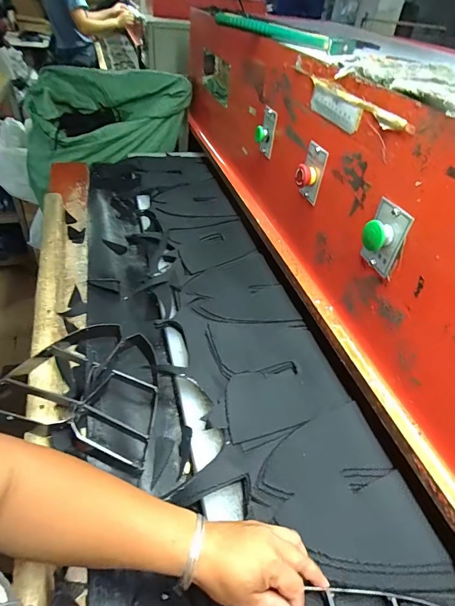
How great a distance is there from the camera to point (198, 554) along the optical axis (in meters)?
0.353

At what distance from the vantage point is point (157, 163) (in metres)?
1.150

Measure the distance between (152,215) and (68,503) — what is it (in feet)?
2.363

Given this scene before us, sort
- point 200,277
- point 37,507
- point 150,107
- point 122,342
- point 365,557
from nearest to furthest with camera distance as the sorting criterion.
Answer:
1. point 37,507
2. point 365,557
3. point 122,342
4. point 200,277
5. point 150,107

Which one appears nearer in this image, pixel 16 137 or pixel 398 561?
pixel 398 561

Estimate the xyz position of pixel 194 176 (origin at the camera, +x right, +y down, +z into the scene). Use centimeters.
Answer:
(-9.9, -38.0, 109.4)

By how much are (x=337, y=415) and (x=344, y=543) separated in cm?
16.3

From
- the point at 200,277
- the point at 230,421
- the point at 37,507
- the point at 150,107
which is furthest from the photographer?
the point at 150,107

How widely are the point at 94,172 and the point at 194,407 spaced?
90.1cm

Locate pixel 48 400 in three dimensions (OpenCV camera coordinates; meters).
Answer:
(-0.250, 0.136, 0.510)

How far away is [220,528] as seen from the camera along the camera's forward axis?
37.7 cm

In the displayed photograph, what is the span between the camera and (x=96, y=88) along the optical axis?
114.7cm

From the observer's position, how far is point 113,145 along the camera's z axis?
3.869 ft

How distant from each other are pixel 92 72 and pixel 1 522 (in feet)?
4.097

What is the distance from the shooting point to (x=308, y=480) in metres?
0.469

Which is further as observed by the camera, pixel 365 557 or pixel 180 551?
pixel 365 557

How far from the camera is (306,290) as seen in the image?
66.2 cm

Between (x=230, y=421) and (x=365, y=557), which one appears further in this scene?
(x=230, y=421)

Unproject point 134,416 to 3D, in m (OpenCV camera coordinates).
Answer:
(-0.149, 0.180, 0.582)

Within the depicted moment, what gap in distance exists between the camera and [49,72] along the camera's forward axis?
1.121 m

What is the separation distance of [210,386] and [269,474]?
15.3cm

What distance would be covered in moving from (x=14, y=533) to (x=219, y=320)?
426mm

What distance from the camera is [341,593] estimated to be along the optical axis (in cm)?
38.3
